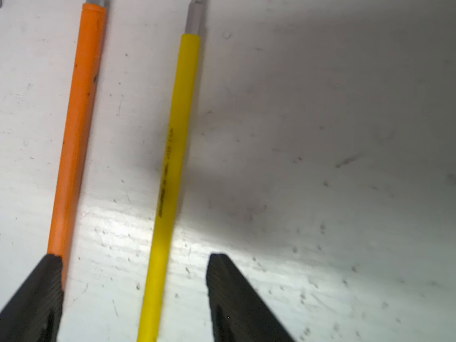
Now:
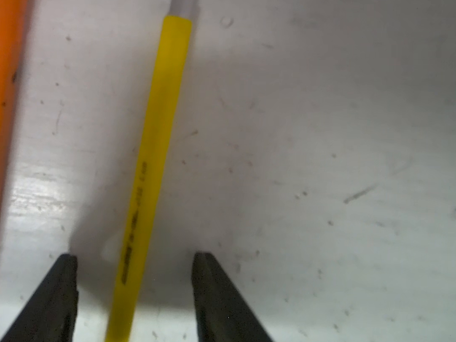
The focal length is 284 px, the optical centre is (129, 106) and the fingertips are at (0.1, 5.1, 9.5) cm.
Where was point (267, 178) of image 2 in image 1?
[267, 146]
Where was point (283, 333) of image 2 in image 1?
[295, 282]
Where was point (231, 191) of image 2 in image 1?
[239, 156]
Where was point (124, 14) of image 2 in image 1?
[159, 36]
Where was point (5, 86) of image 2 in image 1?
[89, 84]
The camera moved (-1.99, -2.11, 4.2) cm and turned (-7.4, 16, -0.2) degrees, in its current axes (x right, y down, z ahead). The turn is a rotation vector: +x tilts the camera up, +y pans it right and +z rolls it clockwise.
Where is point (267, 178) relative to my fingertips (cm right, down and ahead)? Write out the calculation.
Match in image 1: (267, 146)
Lens distortion: small
With the camera's turn undone = (267, 146) rotated by (7.4, -16, 0.2) degrees = (178, 107)
Parallax in x = 178 - 267 = -89 px
Pixels from centre = 178 - 129 = 49 px
Depth = (focal length · move right - pixels from centre · move ahead) / parallax = (284 · (-1.99) - 49 · 4.2) / (-89) = (-565.16 - 205.8) / (-89) = -770.96 / (-89) = 8.7 cm
Right of the camera ≈ 4.2 cm
Down from the camera ≈ 2.0 cm
From the fingertips = (right, down, depth) - fingertips = (4.2, 2.0, 8.7) - (0.1, 5.1, 9.5) = (4.1, -3.1, -0.8) cm
Between the fingers? no
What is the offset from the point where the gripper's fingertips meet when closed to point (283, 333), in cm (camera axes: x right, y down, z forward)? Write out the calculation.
Match in image 1: (295, 282)
Lens distortion: small
With the camera's turn undone = (295, 282) rotated by (7.4, -16, 0.2) degrees = (194, 220)
Parallax in y = 220 - 333 = -113 px
Pixels from centre = 220 - 106 = 114 px
Depth = (focal length · move down - pixels from centre · move ahead) / parallax = (284 · (-2.11) - 114 · 4.2) / (-113) = (-599.24 - 478.8) / (-113) = -1078.04 / (-113) = 9.5 cm
Right of the camera ≈ 5.2 cm
Down from the camera ≈ 7.1 cm
From the fingertips = (right, down, depth) - fingertips = (5.2, 7.1, 9.5) - (0.1, 5.1, 9.5) = (5.1, 2.0, 0.0) cm
Between the fingers? no
